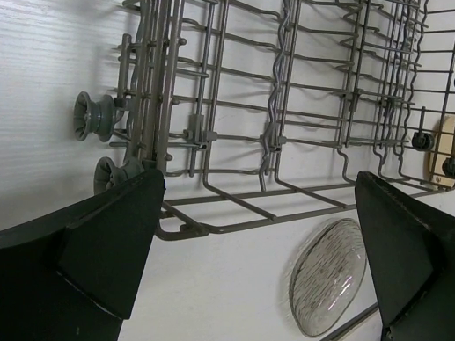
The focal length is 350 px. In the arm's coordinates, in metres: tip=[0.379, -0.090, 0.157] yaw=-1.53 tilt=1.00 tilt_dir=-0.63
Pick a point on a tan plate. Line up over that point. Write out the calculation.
Tan plate: at (444, 144)
Spot straight below the gripper: (129, 139)
Error right in the image ≈ 0.431 m
Error up in the image ≈ -0.049 m
Image right, in the arm's axes = (cos(yaw), sin(yaw)) = (cos(-1.53), sin(-1.53)) = (0.041, -0.999)
Image up, in the arm's axes = (-sin(yaw), cos(yaw)) = (0.999, 0.041)
Move = error right × image right + error up × image up = 0.431 × (0.041, -0.999) + (-0.049) × (0.999, 0.041) = (-0.031, -0.433) m
Target = tip + move = (0.379, -0.090) + (-0.031, -0.433) = (0.348, -0.523) m
Length of the move = √((-0.031)² + (-0.433)²) = 0.434 m
Lined up to begin with (within 0.02 m)? 0.434 ≥ 0.02, so no
